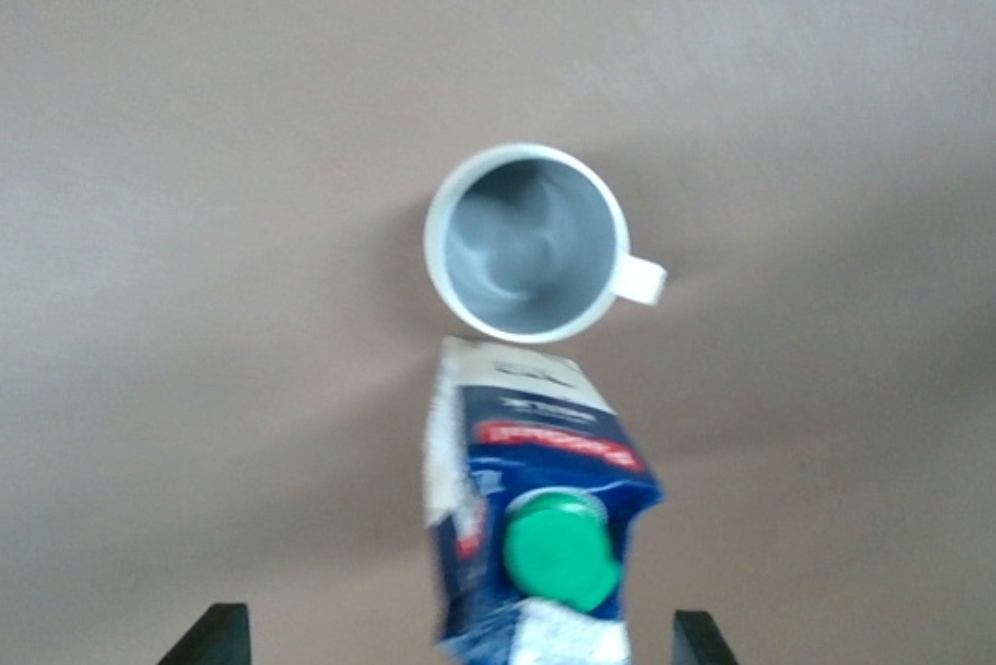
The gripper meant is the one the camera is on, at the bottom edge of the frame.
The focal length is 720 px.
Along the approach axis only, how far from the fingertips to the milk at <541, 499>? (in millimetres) 68 mm
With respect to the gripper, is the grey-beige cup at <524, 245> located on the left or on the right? right
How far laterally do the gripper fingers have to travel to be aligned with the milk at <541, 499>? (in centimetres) 2.1 cm to the right
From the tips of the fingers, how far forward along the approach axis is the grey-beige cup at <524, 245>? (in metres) 0.241 m
